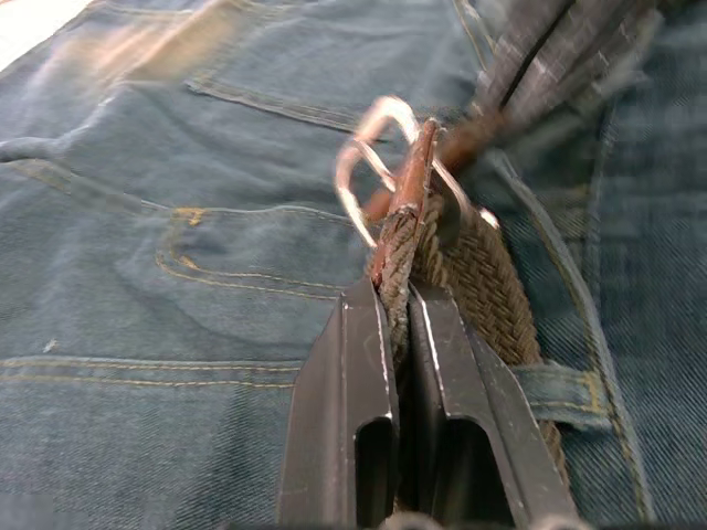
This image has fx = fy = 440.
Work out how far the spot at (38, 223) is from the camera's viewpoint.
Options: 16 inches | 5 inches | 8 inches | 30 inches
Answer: 8 inches
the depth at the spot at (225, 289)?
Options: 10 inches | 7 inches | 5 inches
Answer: 7 inches
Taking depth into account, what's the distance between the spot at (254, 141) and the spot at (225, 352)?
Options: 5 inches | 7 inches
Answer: 5 inches
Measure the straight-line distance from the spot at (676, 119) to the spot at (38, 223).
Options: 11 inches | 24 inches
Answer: 11 inches
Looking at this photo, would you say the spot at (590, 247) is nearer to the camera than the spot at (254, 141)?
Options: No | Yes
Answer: Yes
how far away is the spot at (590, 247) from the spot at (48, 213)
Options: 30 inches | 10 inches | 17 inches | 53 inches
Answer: 10 inches
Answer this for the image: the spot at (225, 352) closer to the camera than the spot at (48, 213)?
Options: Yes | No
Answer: Yes
